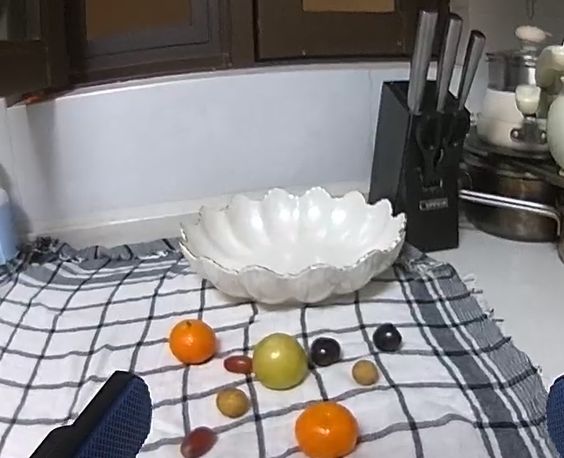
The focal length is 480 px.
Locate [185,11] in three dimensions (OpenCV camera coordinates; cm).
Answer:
(-18.3, -38.9, 80.1)

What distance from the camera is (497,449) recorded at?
0.304 meters

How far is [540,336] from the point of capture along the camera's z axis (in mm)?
434

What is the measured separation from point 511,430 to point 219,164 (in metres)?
0.573

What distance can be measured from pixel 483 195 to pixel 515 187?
0.049 meters

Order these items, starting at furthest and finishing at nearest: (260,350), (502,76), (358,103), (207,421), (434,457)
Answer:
(358,103) → (502,76) → (260,350) → (207,421) → (434,457)

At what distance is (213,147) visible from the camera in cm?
74.3

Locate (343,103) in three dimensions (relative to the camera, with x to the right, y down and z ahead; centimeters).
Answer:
(9.7, -20.1, 75.5)

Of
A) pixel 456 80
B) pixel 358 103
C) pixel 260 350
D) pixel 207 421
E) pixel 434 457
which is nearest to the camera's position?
pixel 434 457

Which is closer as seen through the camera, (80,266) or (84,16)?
(80,266)

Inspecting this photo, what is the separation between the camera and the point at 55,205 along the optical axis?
0.724 m

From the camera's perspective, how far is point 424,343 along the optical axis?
449 millimetres

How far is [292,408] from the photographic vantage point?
0.383m

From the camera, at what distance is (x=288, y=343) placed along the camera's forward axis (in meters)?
0.405

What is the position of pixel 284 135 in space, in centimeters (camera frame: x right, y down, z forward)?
(0.2, -14.8, 75.6)

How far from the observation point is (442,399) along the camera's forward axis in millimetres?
369

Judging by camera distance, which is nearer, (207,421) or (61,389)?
(207,421)

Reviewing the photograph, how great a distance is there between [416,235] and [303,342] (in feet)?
0.838

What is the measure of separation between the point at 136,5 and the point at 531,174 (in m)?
0.712

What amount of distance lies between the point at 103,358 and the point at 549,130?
1.899ft

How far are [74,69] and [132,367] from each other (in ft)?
1.937

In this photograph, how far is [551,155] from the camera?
591 millimetres

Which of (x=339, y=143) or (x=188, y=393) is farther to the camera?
(x=339, y=143)
